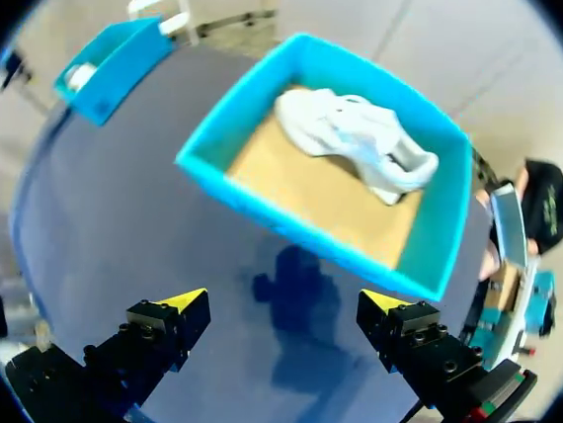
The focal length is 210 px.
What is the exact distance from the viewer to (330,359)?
30.1cm

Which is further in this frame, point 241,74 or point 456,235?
point 241,74

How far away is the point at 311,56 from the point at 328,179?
0.238m

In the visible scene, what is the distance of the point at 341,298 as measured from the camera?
324mm

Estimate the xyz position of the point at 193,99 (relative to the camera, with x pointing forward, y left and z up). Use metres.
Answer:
(0.381, 0.195, 0.249)

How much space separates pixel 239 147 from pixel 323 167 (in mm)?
152

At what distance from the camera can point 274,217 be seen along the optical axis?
0.769 ft

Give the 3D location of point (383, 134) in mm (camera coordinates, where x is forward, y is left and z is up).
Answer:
(270, -153, 116)

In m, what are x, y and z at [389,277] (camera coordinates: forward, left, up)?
(0.203, -0.122, -0.074)

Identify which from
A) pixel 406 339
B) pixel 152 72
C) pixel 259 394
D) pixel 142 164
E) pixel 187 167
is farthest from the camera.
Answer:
pixel 152 72

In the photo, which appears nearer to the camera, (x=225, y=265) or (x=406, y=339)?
(x=406, y=339)

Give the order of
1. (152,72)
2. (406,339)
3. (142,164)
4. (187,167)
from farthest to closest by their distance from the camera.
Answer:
1. (152,72)
2. (142,164)
3. (187,167)
4. (406,339)

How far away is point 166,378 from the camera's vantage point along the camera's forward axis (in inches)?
10.52

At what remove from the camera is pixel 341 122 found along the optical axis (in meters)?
0.268

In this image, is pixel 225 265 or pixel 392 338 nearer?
pixel 392 338

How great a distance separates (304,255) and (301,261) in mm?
11

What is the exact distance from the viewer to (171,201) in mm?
338

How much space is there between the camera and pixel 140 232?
0.323 m

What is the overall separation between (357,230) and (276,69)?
304 millimetres

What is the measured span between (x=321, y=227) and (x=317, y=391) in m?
0.326

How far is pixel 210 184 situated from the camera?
24.4 centimetres

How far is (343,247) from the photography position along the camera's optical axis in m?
0.200

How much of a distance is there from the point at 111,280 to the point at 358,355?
50.9cm
